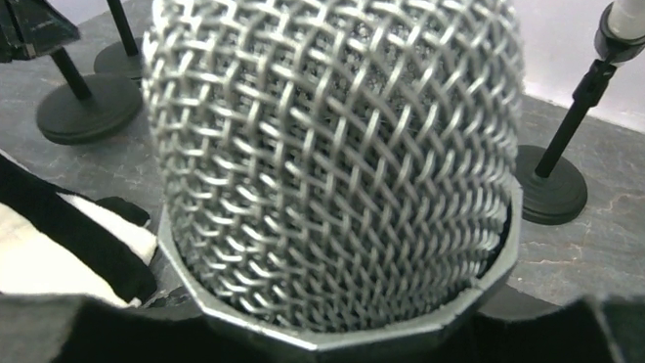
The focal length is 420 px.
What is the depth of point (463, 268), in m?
0.063
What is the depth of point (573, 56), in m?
0.587
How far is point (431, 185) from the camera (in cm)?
5.3
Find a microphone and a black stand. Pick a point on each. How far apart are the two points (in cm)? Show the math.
Microphone: at (331, 83), depth ≈ 4.8 cm
Black stand: at (90, 108), depth ≈ 46.9 cm
Offset in the image plane ≈ 29.6 cm
Depth offset = 46.9 − 4.8 = 42.1 cm
Distance = √(offset in the image plane² + depth offset²) = √(29.6² + 42.1²) = 51.5 cm
